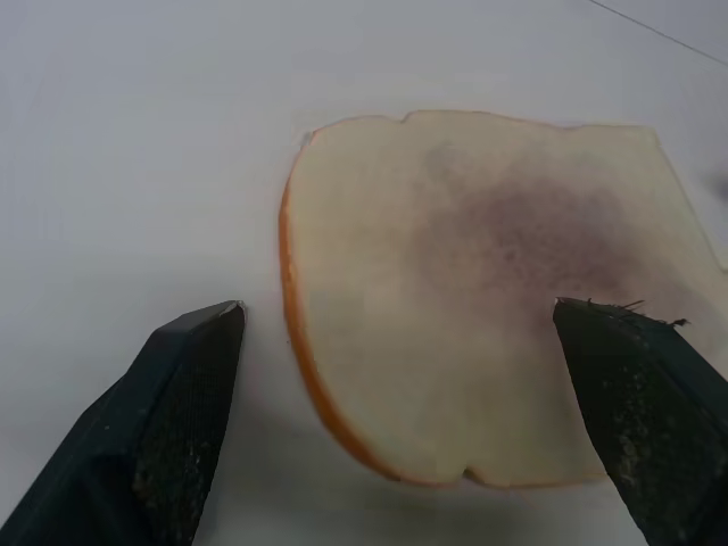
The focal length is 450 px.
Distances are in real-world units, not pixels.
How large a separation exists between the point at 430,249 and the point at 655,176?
0.092m

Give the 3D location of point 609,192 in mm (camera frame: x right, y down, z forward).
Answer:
(73, -25, 133)

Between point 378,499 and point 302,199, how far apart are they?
0.068m

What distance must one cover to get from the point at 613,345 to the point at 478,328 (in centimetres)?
3.0

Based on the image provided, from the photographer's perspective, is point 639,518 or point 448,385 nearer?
point 639,518

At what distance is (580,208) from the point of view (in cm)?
12.7

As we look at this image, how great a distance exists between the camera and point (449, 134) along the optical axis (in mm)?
129

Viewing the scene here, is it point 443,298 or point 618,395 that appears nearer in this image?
point 618,395

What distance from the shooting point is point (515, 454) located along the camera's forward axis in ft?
0.309

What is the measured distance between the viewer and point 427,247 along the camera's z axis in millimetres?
108

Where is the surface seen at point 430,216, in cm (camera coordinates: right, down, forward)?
(1.7, -1.4, 11.2)

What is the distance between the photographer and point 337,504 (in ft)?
0.284

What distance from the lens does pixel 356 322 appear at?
3.86 inches

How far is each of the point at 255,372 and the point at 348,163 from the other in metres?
0.056

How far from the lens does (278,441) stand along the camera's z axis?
90 mm

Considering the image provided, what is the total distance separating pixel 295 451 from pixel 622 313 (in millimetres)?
67

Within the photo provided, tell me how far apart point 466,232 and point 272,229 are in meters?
0.048

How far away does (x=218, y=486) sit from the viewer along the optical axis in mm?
86

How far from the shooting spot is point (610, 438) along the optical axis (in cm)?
7.9

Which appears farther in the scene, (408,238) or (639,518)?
(408,238)

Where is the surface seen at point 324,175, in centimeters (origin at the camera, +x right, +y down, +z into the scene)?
(-0.9, -2.5, 11.3)
